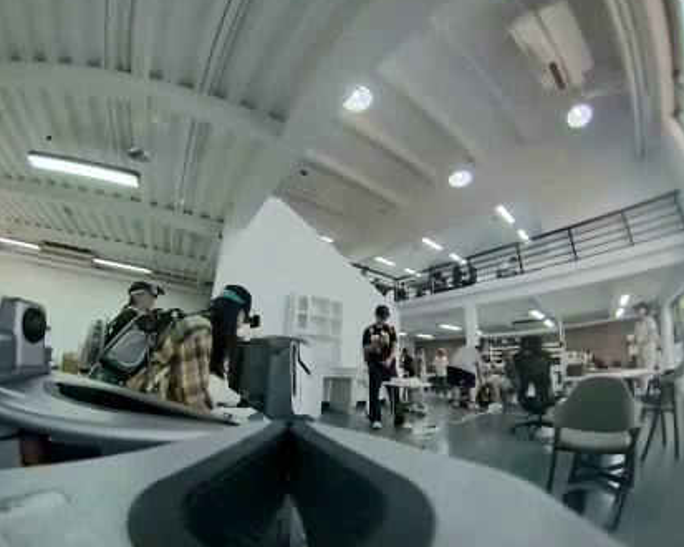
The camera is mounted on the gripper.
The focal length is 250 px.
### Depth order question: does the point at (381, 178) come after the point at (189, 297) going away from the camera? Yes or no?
Yes

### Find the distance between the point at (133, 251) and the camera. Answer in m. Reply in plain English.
3.5 meters from the camera.

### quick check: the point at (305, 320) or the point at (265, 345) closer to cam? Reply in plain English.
I'd say the point at (265, 345).

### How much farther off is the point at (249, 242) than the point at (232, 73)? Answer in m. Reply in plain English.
Estimated 2.2 meters.

